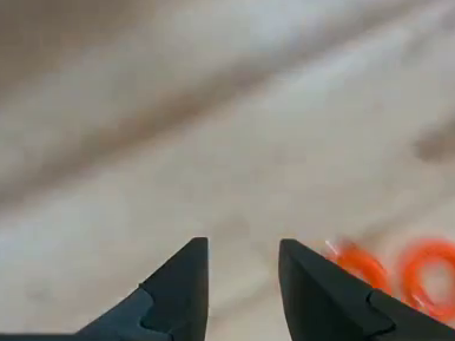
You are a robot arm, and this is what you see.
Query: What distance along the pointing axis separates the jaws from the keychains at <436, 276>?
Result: Approx. 88 millimetres.
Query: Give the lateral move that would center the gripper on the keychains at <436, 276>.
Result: Looks like 114 millimetres right.
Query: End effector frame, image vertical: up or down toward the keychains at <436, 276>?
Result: Head down to aim at the keychains at <436, 276>.
